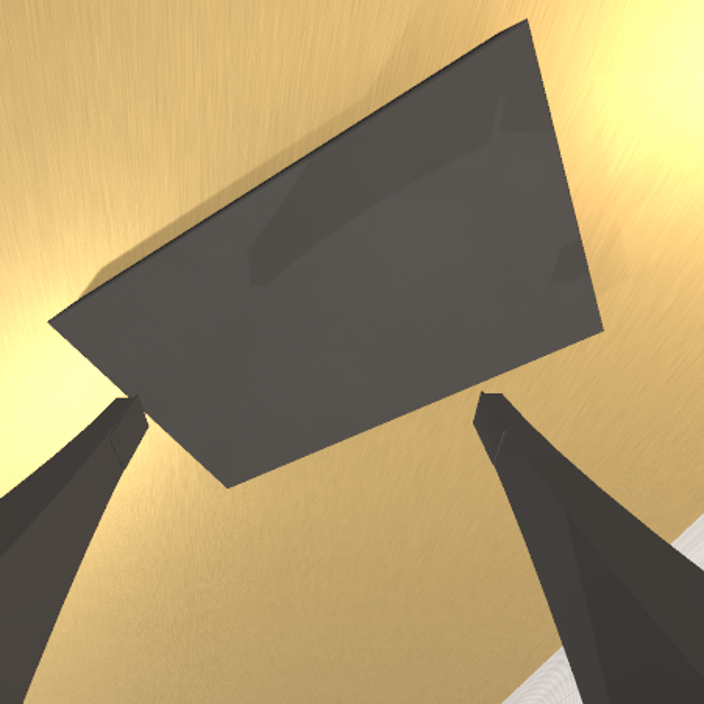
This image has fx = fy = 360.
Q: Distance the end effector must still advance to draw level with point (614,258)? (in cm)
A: about 6.2 cm
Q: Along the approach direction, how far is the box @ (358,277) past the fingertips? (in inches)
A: about 1.6 in
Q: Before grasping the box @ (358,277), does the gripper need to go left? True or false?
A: false
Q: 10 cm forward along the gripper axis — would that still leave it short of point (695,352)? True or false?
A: false
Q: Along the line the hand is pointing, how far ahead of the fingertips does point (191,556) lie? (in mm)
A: about 56 mm
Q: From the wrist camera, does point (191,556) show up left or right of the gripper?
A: left
